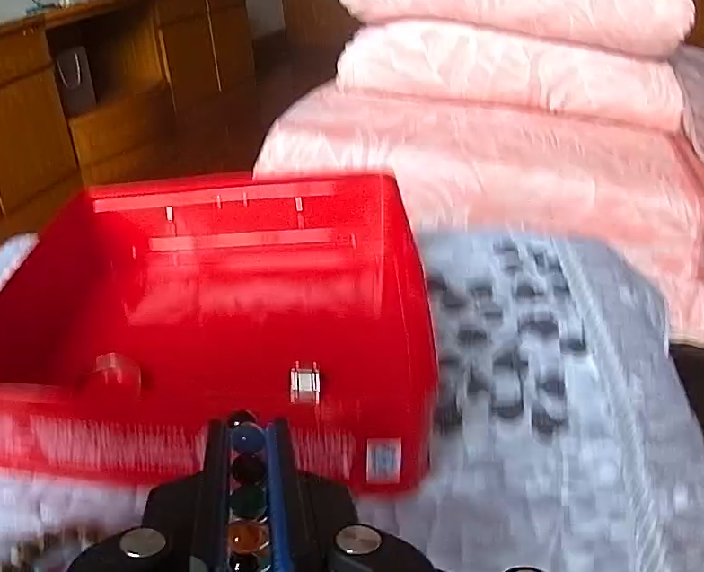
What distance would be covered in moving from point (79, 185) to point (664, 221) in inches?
73.62

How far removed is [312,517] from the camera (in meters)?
0.084

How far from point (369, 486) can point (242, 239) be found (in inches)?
9.59

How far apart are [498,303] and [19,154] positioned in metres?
1.735

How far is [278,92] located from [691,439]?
2.835 meters

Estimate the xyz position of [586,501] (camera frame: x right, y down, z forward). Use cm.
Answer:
(12.1, 10.4, 24.2)

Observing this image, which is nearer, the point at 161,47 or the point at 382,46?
the point at 382,46

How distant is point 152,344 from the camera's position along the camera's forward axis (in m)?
0.352

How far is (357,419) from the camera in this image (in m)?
0.219

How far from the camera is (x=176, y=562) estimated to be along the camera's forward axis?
71 mm

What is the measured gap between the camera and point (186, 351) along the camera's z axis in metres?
0.345

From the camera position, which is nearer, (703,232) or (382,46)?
(703,232)

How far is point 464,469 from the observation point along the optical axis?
0.869ft

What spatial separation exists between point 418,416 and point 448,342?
0.131m

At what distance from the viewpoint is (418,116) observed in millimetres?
882

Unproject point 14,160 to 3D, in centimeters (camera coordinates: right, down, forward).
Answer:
(-108.9, -42.6, 153.7)

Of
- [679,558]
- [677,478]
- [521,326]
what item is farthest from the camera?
[521,326]

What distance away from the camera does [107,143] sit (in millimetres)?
1897

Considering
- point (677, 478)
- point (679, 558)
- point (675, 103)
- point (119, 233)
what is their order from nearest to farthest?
point (679, 558)
point (677, 478)
point (119, 233)
point (675, 103)

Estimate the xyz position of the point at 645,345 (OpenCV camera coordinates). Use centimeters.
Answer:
(19.9, 3.8, 33.3)

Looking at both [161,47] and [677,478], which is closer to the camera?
[677,478]

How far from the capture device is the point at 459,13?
83.4 centimetres

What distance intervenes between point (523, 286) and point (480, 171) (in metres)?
0.398
